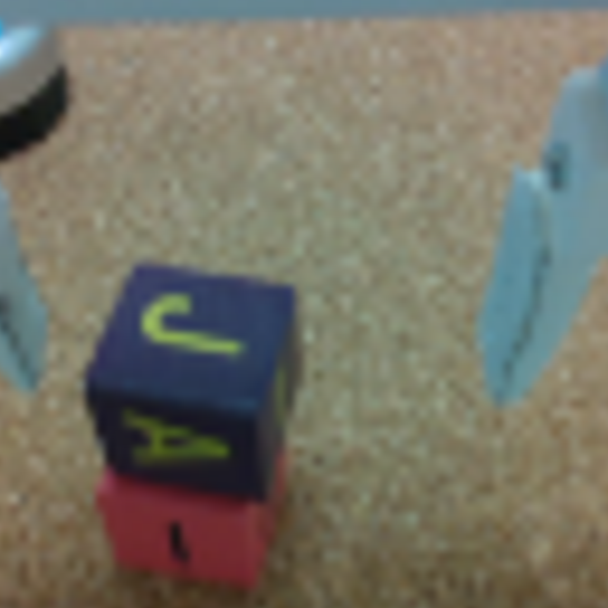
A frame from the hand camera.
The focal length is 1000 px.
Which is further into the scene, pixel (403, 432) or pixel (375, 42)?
Pixel (375, 42).
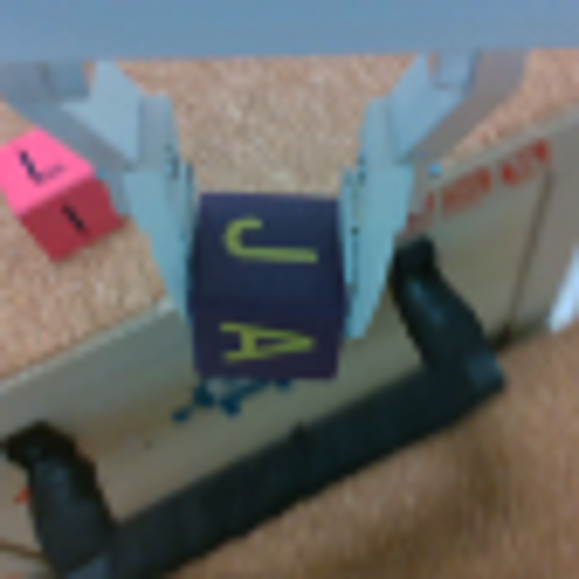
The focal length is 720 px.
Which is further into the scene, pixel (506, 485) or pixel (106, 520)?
Pixel (506, 485).
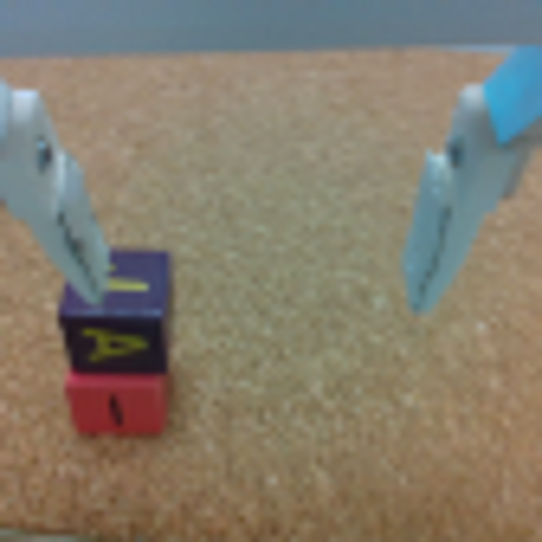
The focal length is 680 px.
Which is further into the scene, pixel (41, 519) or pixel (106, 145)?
Pixel (106, 145).
